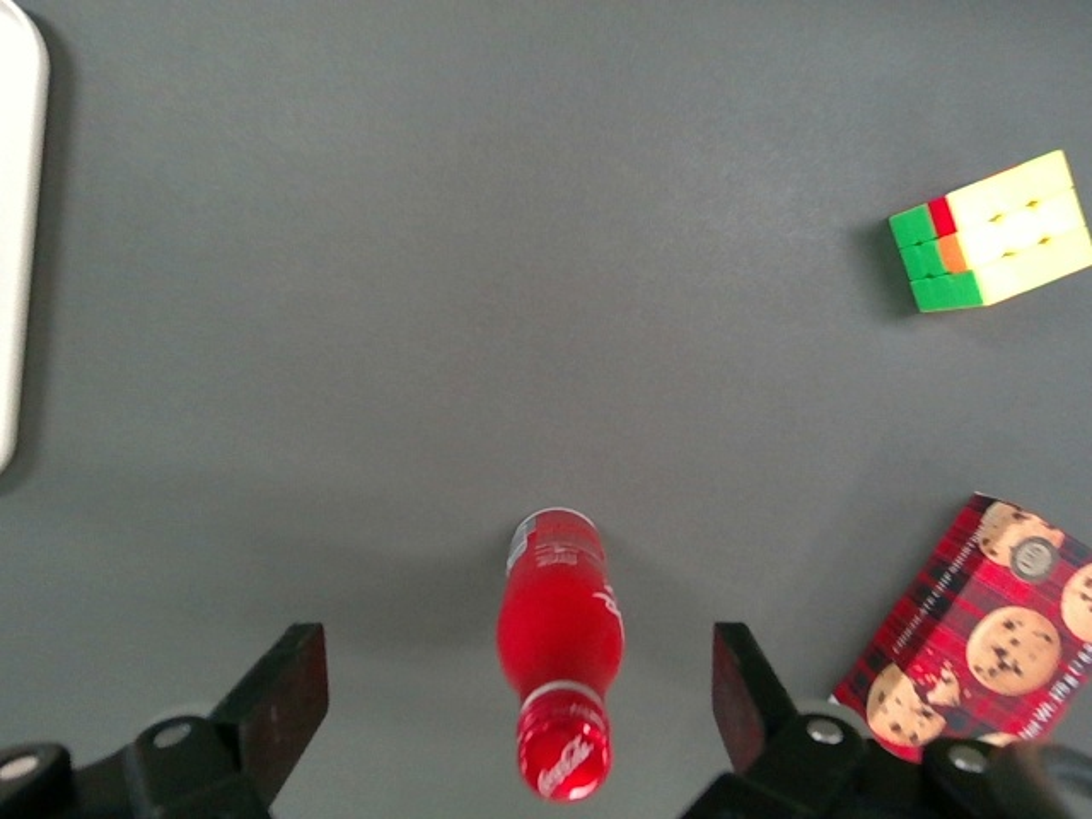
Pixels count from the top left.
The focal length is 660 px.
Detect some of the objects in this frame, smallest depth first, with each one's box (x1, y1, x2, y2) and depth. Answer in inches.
red bottle: [497, 508, 624, 802], 9.6 in
Rubik's cube: [889, 150, 1092, 312], 12.0 in
red plaid cookie box: [834, 495, 1092, 761], 13.5 in

